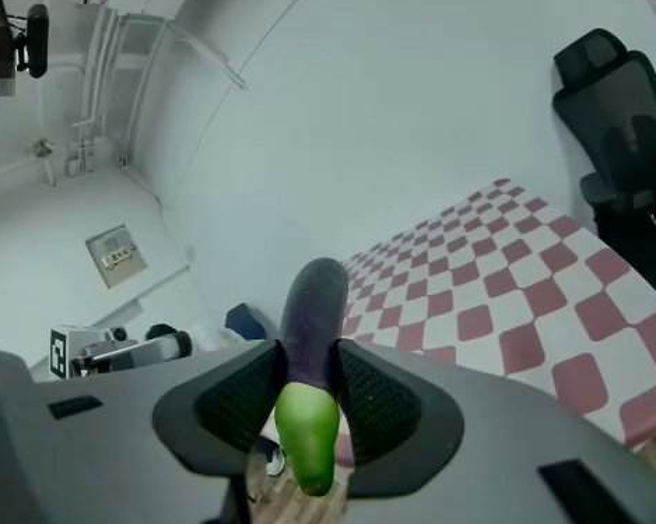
Any idea how far the eggplant at pixel (312,322) is from pixel (344,355) (centimeters)? Answer: Roughly 2.5 cm.
what is distance of pixel (371,394) to the camera
Give it in centimeters. Answer: Roughly 8.8 cm.
Need depth of pixel (404,63) from the camera. Give it in centimeters. Answer: Roughly 52.8 cm.
Distance of pixel (404,63) relative to pixel (421,76) (centimeters)? Answer: Roughly 7.5 cm.
Work out how far pixel (357,411) is from pixel (393,407). Give it in centimeters. Answer: Roughly 3.0 cm.
Along the viewing direction, how far away is the eggplant at pixel (312,322) (centimeters)? Answer: Roughly 11.5 cm.
I need the actual distance from pixel (371,394) to pixel (491,115), not the on-screen one. Give it in centimeters. Answer: Roughly 87.8 cm.
Looking at this photo, what's the depth of pixel (491,115) (centimeters)? Answer: Roughly 51.7 cm.
